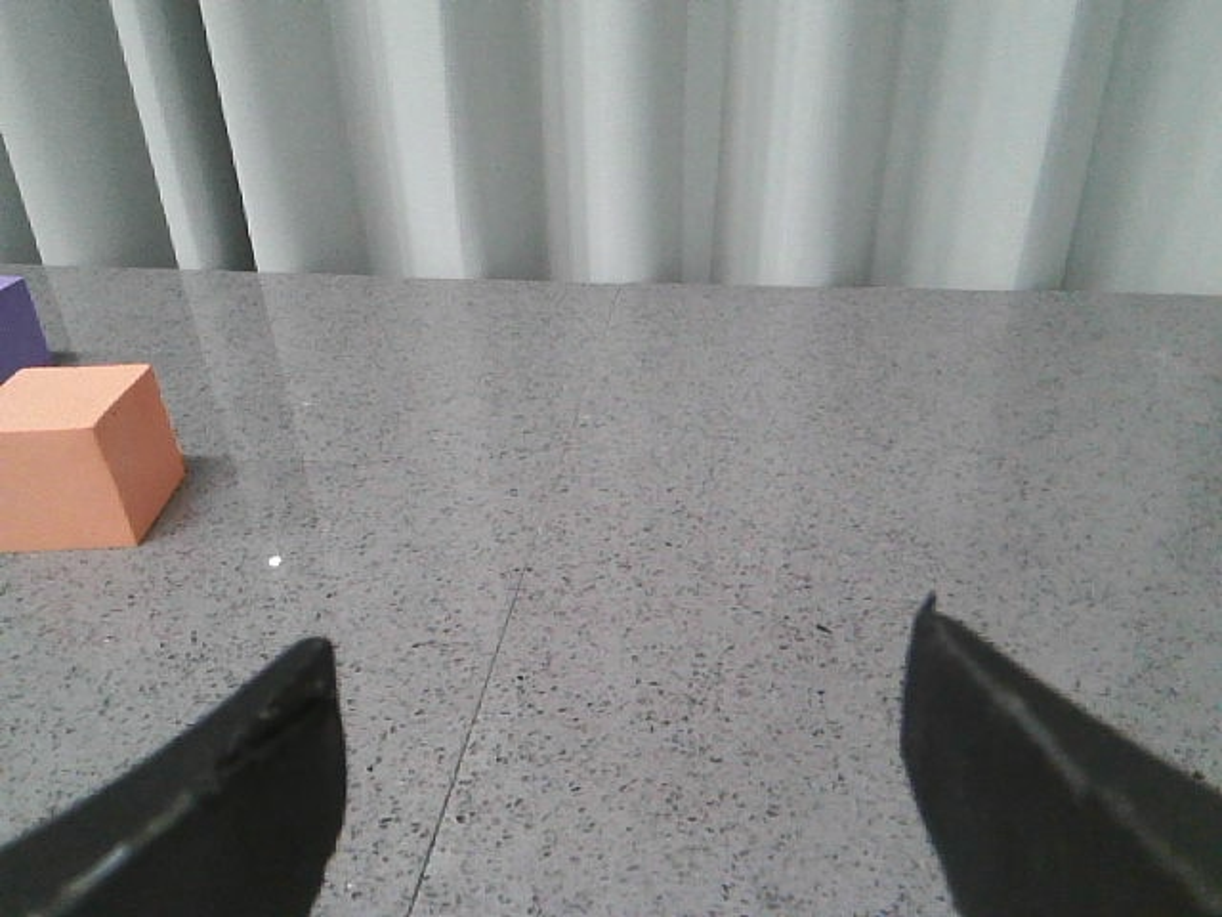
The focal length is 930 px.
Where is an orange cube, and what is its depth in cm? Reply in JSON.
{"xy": [90, 459], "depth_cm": 39.3}
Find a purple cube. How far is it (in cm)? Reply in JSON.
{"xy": [23, 344], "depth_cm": 54.5}
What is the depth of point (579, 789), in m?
0.298
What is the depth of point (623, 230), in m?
0.669
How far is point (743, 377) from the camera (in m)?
0.554
